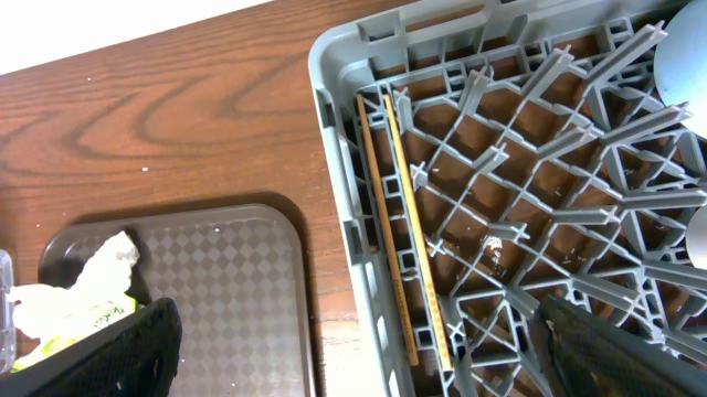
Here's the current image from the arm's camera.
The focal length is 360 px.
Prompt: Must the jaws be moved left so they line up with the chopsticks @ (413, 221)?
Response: nope

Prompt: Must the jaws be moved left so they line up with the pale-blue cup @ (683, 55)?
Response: nope

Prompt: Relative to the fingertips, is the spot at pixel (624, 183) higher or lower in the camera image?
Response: higher

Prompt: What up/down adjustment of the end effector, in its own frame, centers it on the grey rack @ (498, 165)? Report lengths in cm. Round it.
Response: 3 centimetres down

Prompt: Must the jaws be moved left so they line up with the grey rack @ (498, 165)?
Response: nope

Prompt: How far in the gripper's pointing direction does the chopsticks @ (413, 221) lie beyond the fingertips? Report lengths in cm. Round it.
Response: 20 centimetres

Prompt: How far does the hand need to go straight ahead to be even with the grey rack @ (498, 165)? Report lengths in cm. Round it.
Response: 23 centimetres

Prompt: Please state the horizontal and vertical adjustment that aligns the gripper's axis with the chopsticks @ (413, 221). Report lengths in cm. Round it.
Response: 5 centimetres to the right / 7 centimetres down

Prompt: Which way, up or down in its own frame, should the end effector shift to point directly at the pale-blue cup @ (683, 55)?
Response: up

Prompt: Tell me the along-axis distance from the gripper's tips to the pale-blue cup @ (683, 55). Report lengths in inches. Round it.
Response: 7 inches

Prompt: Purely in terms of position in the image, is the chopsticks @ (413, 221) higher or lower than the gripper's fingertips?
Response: higher

